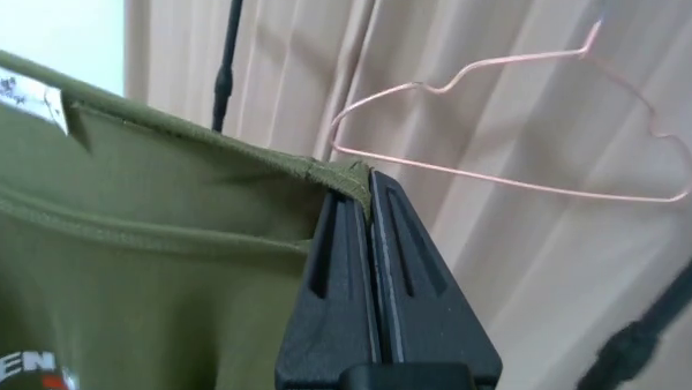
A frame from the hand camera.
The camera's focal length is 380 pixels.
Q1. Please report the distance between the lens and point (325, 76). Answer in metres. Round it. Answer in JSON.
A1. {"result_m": 0.82}

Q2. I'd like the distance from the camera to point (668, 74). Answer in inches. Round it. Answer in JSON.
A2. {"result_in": 19}

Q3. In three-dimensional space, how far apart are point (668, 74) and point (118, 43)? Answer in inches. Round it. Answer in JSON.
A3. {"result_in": 59}

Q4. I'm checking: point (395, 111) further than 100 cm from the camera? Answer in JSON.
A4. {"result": false}

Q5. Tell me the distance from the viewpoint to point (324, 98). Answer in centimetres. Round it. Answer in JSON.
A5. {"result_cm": 84}

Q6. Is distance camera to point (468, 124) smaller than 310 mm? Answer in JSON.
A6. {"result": false}

